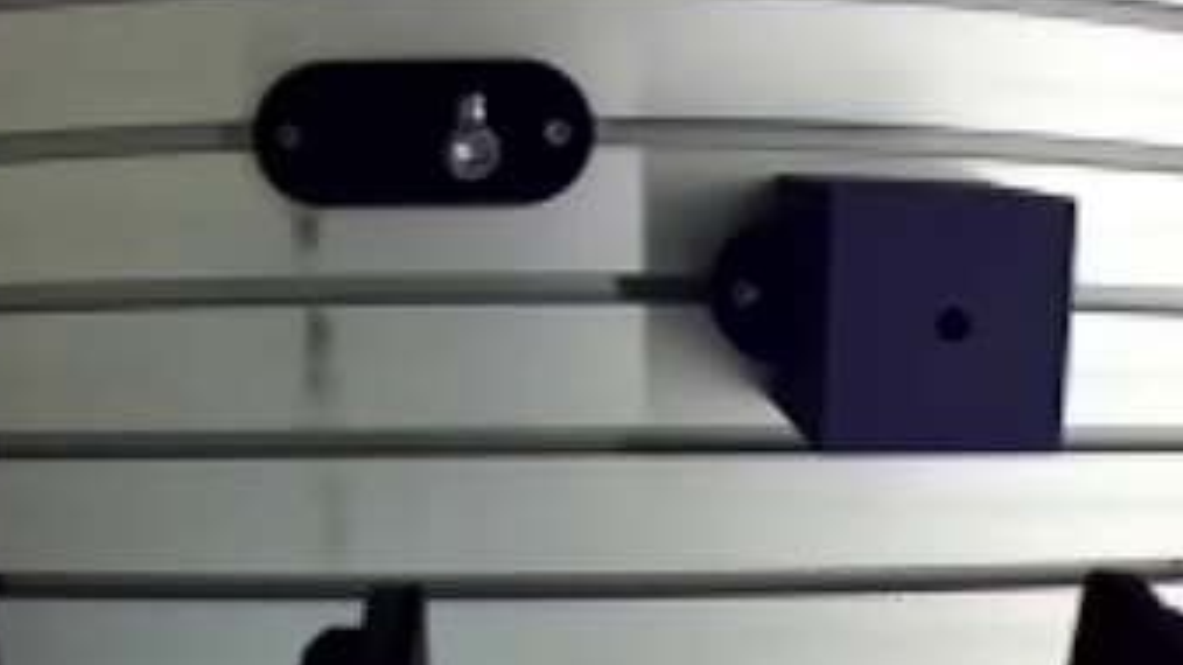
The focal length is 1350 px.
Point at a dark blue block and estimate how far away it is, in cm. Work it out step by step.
Location: (911, 316)
Edges: (884, 448), (893, 178)
Apparent span = √((893 - 884)² + (448 - 178)²) = 270 px
Physical span ≈ 7.5 cm
Distance from the camera = focal length · physical span / apparent span = 1350 · 7.5 / 270 = 37.5 cm
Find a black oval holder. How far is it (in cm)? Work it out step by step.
Location: (425, 134)
Edges: (250, 134), (593, 134)
Apparent span = 593 - 250 = 343 px
Physical span ≈ 10.5 cm
Distance from the camera = focal length · physical span / apparent span = 1350 · 10.5 / 343 = 41.3 cm
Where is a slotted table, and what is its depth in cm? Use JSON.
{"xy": [446, 526], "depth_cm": 44.5}
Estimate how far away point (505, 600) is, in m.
0.45
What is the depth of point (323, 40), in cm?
40.4
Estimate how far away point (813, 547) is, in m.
0.45
